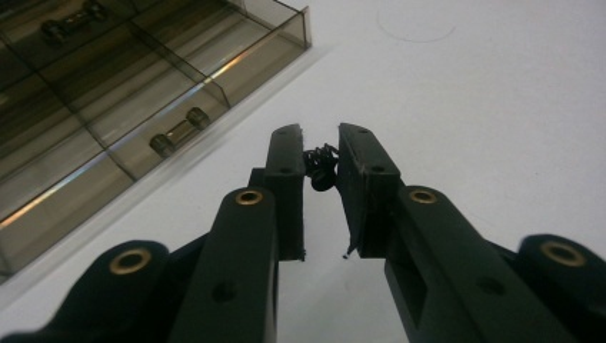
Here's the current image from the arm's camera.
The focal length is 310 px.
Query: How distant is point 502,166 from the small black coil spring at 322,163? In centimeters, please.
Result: 11.0cm.
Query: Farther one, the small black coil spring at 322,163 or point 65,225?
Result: Point 65,225.
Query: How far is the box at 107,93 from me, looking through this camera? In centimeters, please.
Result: 21.9cm.
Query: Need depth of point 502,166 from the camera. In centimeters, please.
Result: 15.9cm.
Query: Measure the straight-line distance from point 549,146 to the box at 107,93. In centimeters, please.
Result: 27.8cm.
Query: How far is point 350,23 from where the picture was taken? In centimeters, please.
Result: 23.5cm.
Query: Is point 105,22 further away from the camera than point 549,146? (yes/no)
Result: Yes.
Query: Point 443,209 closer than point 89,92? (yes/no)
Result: Yes.
